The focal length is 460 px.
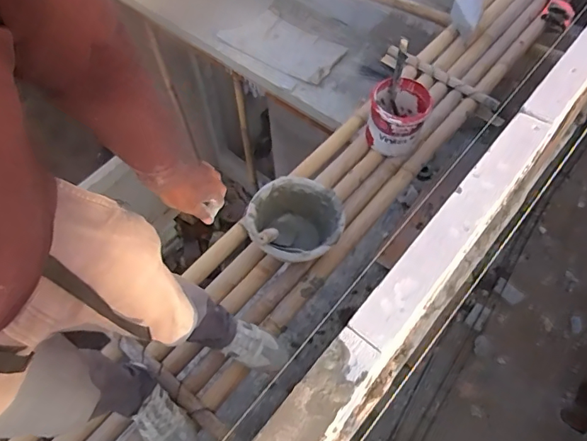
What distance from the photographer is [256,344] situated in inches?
46.46

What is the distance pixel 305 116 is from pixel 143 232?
194.5 cm

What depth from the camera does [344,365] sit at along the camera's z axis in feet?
2.320

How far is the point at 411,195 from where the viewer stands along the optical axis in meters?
2.133

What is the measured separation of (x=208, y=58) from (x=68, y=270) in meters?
2.314

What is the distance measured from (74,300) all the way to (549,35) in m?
1.972

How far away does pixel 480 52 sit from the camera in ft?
5.920

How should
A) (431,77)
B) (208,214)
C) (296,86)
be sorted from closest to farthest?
1. (208,214)
2. (431,77)
3. (296,86)

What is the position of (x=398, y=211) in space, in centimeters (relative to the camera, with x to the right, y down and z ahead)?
(49.3, -4.0, 214.3)

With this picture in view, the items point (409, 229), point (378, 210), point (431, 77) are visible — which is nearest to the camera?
point (378, 210)

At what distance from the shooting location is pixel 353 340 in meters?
0.726

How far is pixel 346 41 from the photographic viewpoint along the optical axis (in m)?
2.596

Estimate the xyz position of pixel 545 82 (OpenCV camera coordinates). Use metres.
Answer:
(0.537, -0.294, 0.979)

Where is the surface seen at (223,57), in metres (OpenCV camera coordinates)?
(-0.392, -0.917, 2.583)

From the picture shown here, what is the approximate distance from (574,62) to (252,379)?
4.809 ft

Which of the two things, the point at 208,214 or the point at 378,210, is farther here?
the point at 378,210

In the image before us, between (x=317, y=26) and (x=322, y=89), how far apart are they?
44.7 centimetres

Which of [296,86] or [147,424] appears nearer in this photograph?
[147,424]

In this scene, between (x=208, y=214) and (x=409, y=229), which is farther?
(x=409, y=229)

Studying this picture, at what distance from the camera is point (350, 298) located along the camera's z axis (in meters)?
1.938

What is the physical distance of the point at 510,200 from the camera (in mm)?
1586

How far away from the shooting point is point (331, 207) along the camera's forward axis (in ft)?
4.209

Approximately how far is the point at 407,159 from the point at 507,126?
0.558 metres
